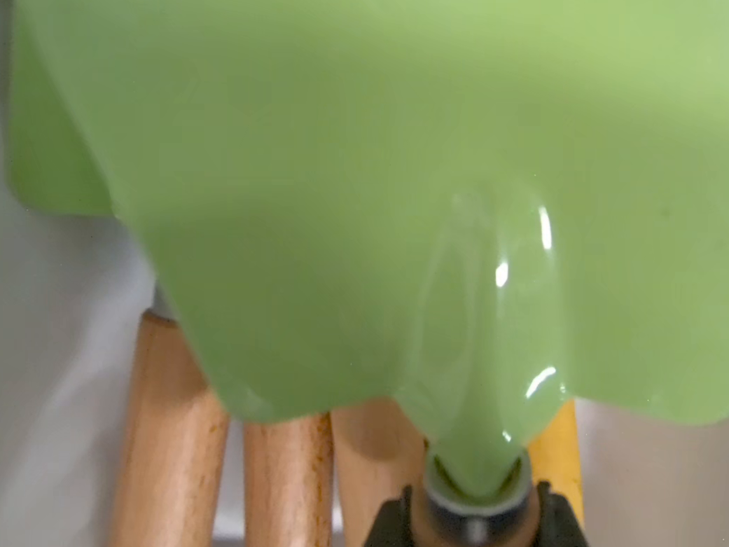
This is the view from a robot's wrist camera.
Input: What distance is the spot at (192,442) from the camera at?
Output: 0.118 m.
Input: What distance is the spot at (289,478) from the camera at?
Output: 0.116 m.
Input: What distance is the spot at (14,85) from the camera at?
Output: 0.107 m.
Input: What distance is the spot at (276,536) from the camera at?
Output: 0.119 m.
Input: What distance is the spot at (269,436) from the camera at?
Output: 0.115 m.
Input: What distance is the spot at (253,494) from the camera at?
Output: 0.120 m.
